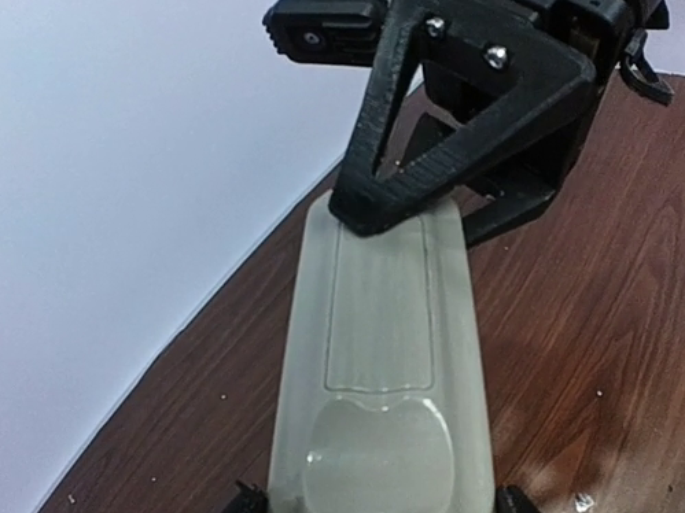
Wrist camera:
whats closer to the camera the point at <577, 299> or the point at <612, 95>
the point at <577, 299>
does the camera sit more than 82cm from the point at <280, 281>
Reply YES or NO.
NO
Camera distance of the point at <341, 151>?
66.4cm
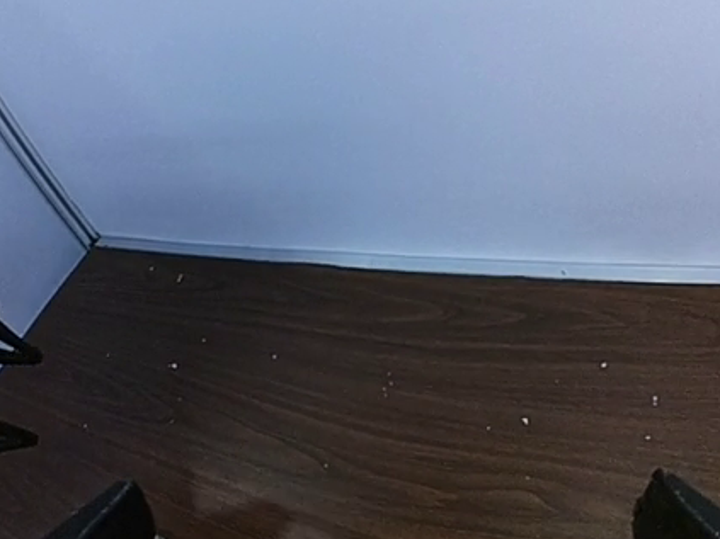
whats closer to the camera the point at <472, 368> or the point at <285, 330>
the point at <472, 368>
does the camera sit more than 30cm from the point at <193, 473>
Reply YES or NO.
YES
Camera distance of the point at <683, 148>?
42.2cm
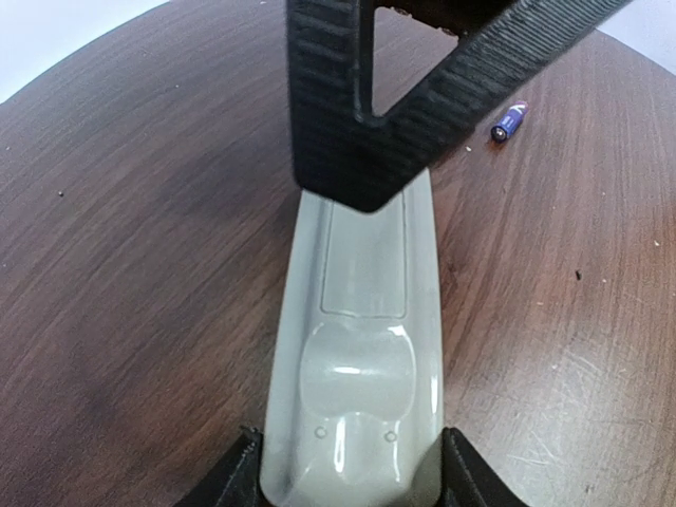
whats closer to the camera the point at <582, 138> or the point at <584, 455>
the point at <584, 455>
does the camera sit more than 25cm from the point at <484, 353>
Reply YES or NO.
NO
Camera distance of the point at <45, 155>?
17.1cm
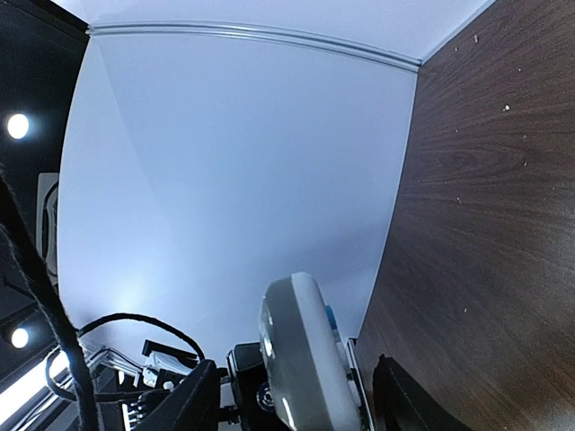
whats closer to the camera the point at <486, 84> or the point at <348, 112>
the point at <486, 84>
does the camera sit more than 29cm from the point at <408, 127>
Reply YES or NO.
YES
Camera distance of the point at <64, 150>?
72.2cm
